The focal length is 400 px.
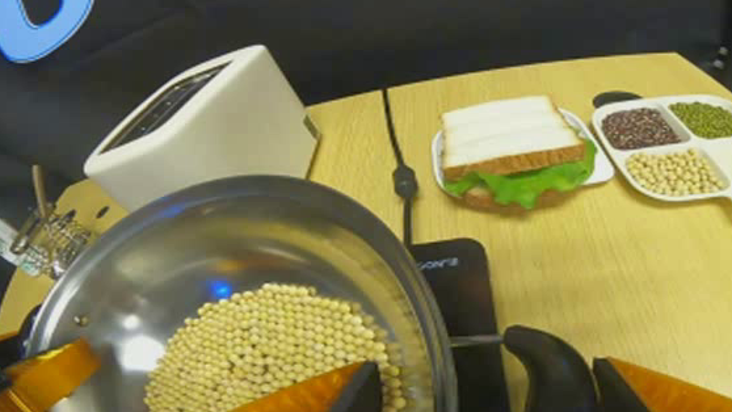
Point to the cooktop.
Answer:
(459, 288)

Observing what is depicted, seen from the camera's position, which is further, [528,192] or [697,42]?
[697,42]

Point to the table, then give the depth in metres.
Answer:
(727, 314), 0.146 metres

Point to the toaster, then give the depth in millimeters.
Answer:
[203,122], 247 millimeters

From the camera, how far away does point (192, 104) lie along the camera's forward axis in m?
0.248

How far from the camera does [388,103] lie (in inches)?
17.15

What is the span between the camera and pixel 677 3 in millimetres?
406

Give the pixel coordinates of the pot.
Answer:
(218, 246)

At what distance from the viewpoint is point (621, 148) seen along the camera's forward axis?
265mm

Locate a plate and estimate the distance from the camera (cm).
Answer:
(600, 169), 25.8 cm

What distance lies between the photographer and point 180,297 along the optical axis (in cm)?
22.4

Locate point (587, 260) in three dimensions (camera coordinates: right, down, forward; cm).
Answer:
(13.1, 3.6, 21.1)

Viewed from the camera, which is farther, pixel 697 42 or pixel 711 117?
pixel 697 42

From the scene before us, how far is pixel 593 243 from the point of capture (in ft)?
0.710

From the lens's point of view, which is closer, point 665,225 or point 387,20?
point 665,225

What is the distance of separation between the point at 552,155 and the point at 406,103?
215 millimetres

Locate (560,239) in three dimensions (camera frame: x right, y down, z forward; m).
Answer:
(0.122, 0.023, 0.229)

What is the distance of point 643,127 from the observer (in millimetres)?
276

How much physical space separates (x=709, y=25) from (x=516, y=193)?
62.6cm

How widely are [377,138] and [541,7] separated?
1.198ft

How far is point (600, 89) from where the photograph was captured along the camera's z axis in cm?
34.9

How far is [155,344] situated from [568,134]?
324 millimetres
